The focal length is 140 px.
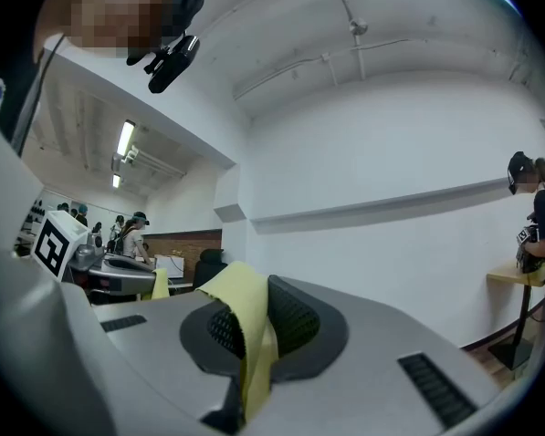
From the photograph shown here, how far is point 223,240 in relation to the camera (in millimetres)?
1583

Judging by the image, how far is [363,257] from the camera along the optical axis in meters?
0.98

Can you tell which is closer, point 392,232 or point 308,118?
point 392,232

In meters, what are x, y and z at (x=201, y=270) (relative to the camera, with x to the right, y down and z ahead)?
(-0.797, 0.597, 1.402)

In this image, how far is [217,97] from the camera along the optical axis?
1.34m

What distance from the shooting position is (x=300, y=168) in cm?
127.0

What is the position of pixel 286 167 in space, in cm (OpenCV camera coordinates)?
(14.2, -52.0, 135.9)

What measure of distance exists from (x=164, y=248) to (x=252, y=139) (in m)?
3.23

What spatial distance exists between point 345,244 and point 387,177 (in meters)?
0.64

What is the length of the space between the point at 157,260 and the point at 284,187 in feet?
5.45

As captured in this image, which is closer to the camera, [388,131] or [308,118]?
[388,131]

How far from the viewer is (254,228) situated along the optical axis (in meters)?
1.53

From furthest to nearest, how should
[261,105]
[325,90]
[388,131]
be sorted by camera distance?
[261,105]
[325,90]
[388,131]

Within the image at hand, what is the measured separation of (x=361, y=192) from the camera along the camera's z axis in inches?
37.51

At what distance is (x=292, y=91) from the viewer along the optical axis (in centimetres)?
146.7

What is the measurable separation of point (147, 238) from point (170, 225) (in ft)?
8.49

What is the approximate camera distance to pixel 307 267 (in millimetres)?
1214

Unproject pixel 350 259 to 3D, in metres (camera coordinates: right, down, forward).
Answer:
(0.639, 0.345, 1.036)

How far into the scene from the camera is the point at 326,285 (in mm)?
1092

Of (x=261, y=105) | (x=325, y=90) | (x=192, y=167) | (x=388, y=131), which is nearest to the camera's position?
(x=388, y=131)

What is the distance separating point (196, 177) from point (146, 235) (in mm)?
3817

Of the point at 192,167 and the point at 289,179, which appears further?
the point at 192,167

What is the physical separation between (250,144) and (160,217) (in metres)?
3.33
